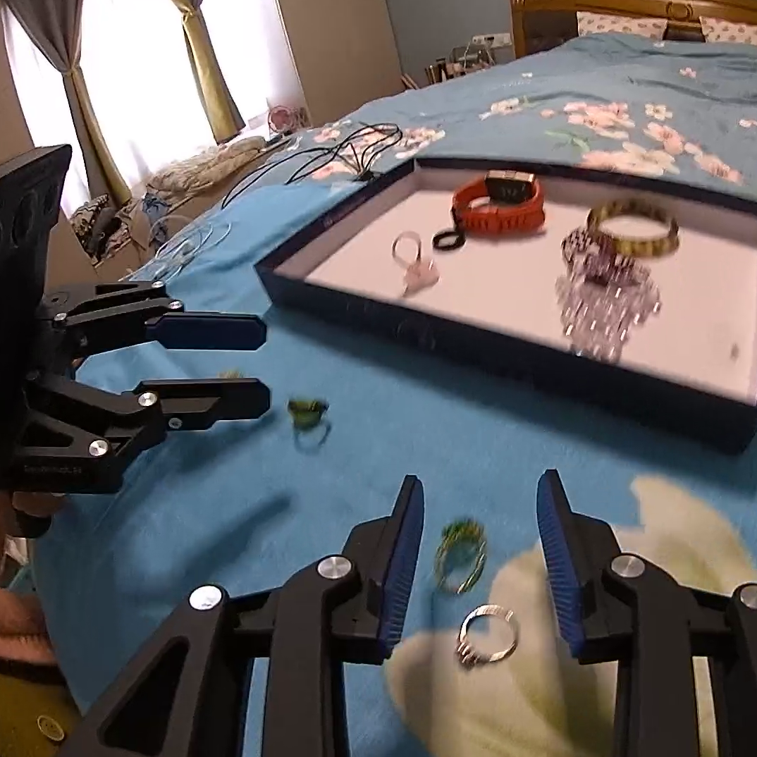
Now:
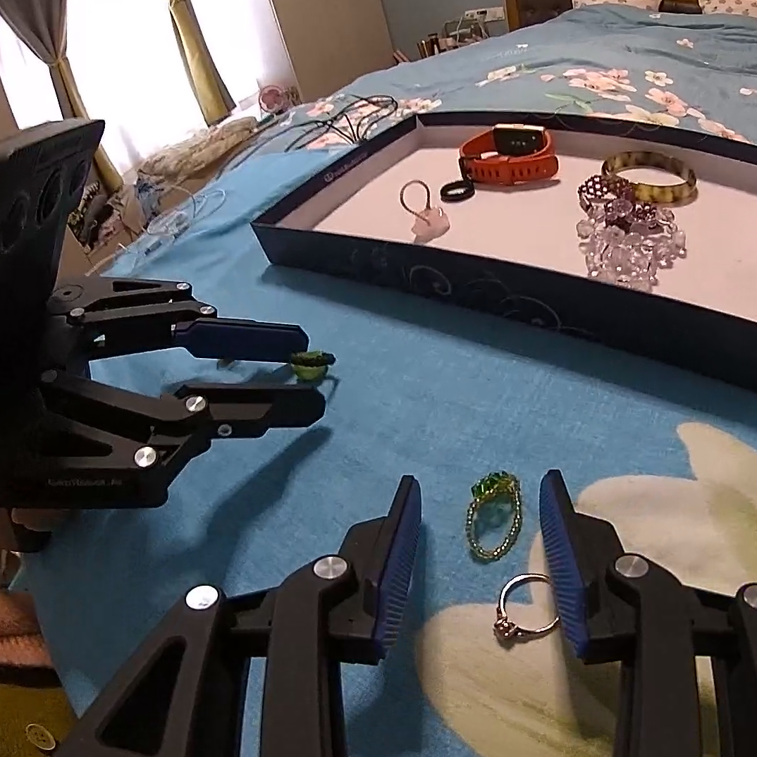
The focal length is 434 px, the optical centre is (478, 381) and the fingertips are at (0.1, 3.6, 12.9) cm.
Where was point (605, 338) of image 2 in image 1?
[573, 396]
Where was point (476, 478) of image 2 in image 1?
[447, 522]
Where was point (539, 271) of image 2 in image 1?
[514, 335]
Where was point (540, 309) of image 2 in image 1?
[514, 364]
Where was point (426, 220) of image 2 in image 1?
[416, 271]
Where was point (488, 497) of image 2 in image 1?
[455, 540]
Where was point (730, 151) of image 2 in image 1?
[714, 200]
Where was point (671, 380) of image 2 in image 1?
[631, 435]
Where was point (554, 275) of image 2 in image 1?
[528, 339]
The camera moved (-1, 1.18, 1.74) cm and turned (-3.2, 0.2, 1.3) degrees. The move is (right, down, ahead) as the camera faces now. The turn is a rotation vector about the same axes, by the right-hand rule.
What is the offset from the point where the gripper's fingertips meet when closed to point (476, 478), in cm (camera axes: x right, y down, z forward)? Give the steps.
In image 1: (447, 522)
Lens distortion: small
Without the rotation = (447, 522) rotated by (3.2, -0.2, -1.3) degrees = (449, 496)
Shift in x = 449 - 476 = -27 px
Pixels from centre = 449 - 478 = -29 px
Depth = (focal length · move right - pixels from centre · move ahead) / shift = (434 · (-1) - (-29) · 1.74) / (-27) = (-434 - (-50.46)) / (-27) = -383.54 / (-27) = 14.2 cm
Right of the camera = (x - centre x) · depth / focal length = (476 - 478) · 14.2 / 434 = -0.1 cm
Down from the camera = (y - centre y) · depth / focal length = (478 - 381) · 14.2 / 434 = 3.2 cm
From the fingertips = (right, down, depth) - fingertips = (-0.1, 3.2, 14.2) - (0.1, 3.6, 12.9) = (-0.2, -0.4, 1.3) cm
Between the fingers? maybe
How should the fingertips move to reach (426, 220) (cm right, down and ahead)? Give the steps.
In image 1: (416, 271)
Lens distortion: too large to triangulate
Depth by eye ≈ 23.0 cm
Right of the camera ≈ -2.9 cm
Down from the camera ≈ -9.0 cm
From the fingertips = (right, down, depth) - fingertips = (-2.9, -9.0, 23.0) - (0.1, 3.6, 12.9) = (-3.0, -12.6, 10.1) cm
Between the fingers? no
